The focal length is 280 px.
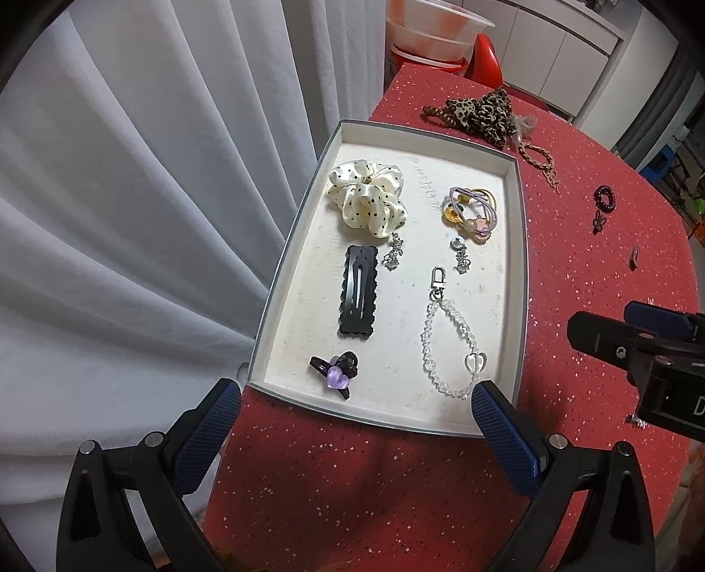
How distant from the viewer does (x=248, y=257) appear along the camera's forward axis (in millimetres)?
504

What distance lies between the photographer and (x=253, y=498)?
0.612 feet

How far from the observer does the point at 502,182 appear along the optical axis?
28.1cm

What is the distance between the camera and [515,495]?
173 millimetres

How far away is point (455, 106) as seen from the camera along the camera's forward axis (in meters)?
0.299

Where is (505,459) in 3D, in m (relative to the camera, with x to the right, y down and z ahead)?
(0.054, 0.059, 0.071)

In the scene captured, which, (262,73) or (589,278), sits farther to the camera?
(262,73)

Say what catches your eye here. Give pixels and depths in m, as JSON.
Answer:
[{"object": "heart", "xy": [476, 362], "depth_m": 0.217}, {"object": "white curtain", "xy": [150, 198], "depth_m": 0.220}, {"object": "cream polka-dot scrunchie", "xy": [367, 198], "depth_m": 0.207}, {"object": "purple-heart clip", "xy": [335, 374], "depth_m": 0.198}, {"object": "black snap clip", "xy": [357, 291], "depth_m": 0.238}, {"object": "grey-rimmed white tray", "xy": [521, 264], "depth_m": 0.220}]

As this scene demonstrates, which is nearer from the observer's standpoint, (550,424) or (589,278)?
(550,424)

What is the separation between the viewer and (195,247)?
0.321 metres

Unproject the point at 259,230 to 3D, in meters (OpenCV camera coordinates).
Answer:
(-0.163, -0.099, 0.462)

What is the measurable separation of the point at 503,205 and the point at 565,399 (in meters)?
0.222

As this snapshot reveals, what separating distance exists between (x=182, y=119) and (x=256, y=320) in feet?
1.551

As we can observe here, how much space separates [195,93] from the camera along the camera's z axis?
7.82 inches

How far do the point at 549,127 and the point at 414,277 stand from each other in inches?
16.37

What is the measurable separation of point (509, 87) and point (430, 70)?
71.8 centimetres

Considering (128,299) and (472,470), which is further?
(128,299)

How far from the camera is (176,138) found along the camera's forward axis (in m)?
0.231
